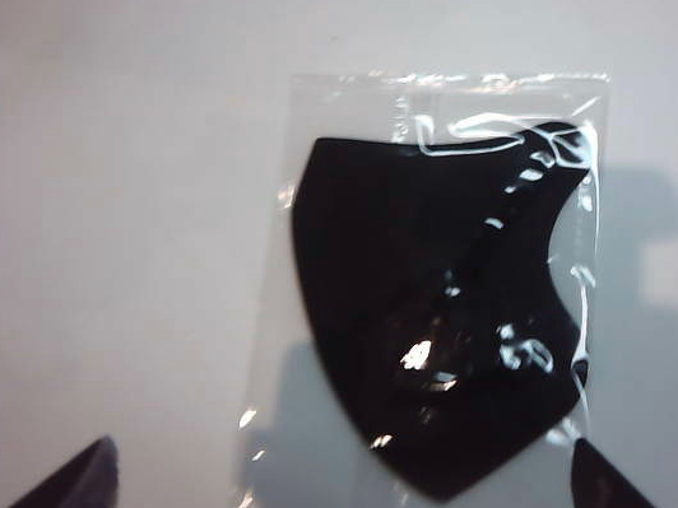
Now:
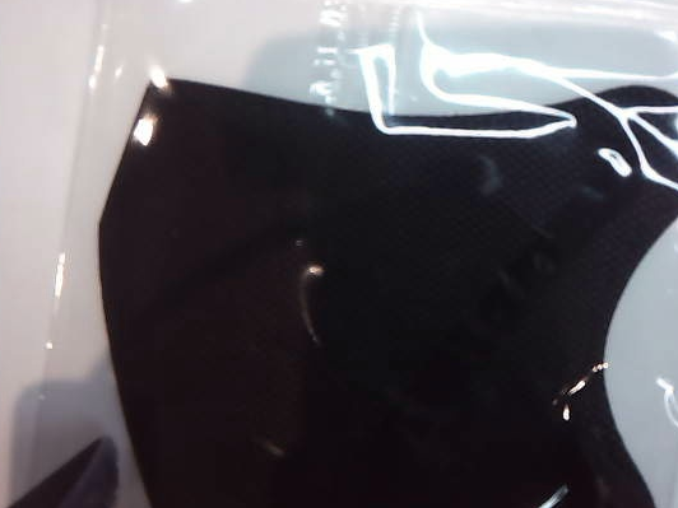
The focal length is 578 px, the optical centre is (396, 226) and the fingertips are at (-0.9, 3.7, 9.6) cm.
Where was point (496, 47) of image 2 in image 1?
[483, 109]
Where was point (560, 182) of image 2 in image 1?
[517, 170]
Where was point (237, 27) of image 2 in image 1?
[357, 110]
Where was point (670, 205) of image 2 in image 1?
[575, 178]
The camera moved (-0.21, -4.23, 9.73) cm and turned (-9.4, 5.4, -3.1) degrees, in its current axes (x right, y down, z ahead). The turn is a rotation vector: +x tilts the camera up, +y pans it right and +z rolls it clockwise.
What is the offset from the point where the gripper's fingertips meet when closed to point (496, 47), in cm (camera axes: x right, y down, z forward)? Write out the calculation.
Match in image 1: (483, 109)
Lens distortion: small
With the camera's turn undone = (483, 109) rotated by (9.4, -5.4, 3.1) degrees = (440, 11)
Parallax in x = 440 − 496 = -56 px
Pixels from centre = 440 − 396 = 44 px
Depth = (focal length × move right − pixels from centre × move ahead) ÷ parallax = (578 × (-0.21) − 44 × 9.73) ÷ (-56) = (-121.38 − 428.12) ÷ (-56) = -549.5 ÷ (-56) = 9.8 cm
Right of the camera = (x − centre x) × depth ÷ focal length = (496 − 396) × 9.8 ÷ 578 = 1.7 cm
Down from the camera = (y − centre y) × depth ÷ focal length = (47 − 226) × 9.8 ÷ 578 = -3.0 cm
From the fingertips = (right, down, depth) − fingertips = (1.7, -3.0, 9.8) − (-0.9, 3.7, 9.6) = (2.6, -6.7, 0.2) cm
Between the fingers? no
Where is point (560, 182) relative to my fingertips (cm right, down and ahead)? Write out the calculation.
Match in image 1: (517, 170)
Lens distortion: small
With the camera's turn undone = (517, 170) rotated by (9.4, -5.4, 3.1) degrees = (469, 79)
Parallax in y = 79 − 182 = -103 px
Pixels from centre = 79 − 226 = -147 px
Depth = (focal length × move down − pixels from centre × move ahead) ÷ parallax = (578 × (-4.23) − (-147) × 9.73) ÷ (-103) = (-2444.94 − (-1430.31)) ÷ (-103) = -1014.63 ÷ (-103) = 9.9 cm
Right of the camera = (x − centre x) × depth ÷ focal length = (560 − 396) × 9.9 ÷ 578 = 2.8 cm
Down from the camera = (y − centre y) × depth ÷ focal length = (182 − 226) × 9.9 ÷ 578 = -0.8 cm
From the fingertips = (right, down, depth) − fingertips = (2.8, -0.8, 9.9) − (-0.9, 3.7, 9.6) = (3.7, -4.5, 0.3) cm
Between the fingers? no
